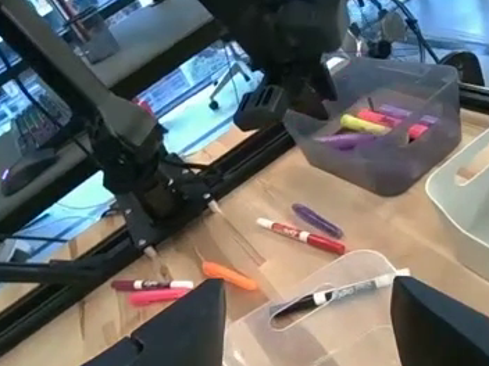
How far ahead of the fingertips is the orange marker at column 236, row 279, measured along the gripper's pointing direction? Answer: 34.0 centimetres
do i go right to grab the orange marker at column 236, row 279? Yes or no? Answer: no
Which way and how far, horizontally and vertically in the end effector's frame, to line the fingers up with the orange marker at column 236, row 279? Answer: 4.9 centimetres to the left, 17.9 centimetres down
